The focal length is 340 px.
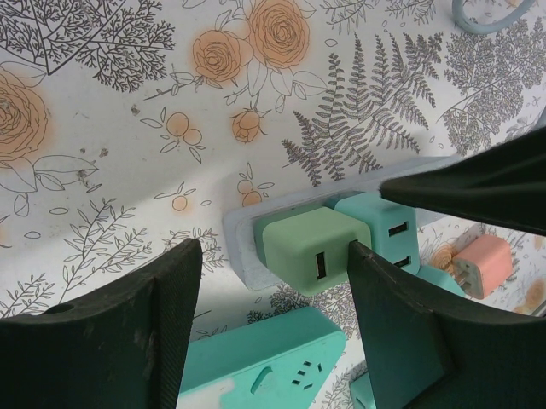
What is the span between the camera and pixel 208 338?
0.187 metres

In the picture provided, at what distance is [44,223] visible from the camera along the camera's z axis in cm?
15.7

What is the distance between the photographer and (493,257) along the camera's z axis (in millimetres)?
284

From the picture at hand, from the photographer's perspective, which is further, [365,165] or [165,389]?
[365,165]

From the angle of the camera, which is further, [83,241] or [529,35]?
[529,35]

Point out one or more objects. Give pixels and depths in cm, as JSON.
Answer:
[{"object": "pale grey plastic socket strip", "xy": [242, 247], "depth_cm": 18.2}, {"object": "light green cube-shaped plug", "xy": [308, 252], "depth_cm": 13.3}, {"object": "flower-patterned counter", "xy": [103, 169], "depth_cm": 16.4}]

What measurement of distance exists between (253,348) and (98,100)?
151 mm

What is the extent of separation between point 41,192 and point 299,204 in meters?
0.140

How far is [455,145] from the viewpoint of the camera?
27.6cm

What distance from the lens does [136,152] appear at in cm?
17.0

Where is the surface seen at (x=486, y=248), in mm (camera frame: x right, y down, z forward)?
(190, 38, 290)

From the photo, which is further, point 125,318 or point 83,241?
point 83,241

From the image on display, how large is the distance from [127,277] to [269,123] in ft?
0.422

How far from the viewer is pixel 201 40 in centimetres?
17.4

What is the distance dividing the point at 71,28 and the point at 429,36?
0.231 meters

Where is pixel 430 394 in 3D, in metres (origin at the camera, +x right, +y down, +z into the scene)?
(0.034, 0.041, 0.071)

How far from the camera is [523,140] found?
13.2 cm

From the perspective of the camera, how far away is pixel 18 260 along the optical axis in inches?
6.11
